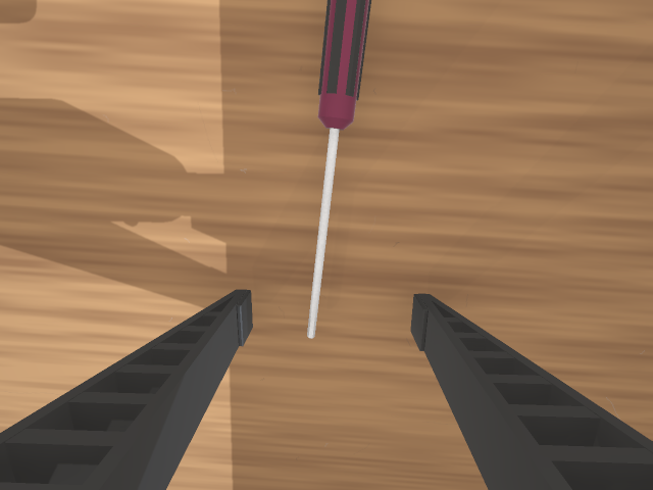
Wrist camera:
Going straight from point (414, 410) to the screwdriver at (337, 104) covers 13.7 cm.
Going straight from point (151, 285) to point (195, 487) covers 11.5 cm.
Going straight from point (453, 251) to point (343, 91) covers 7.4 cm.
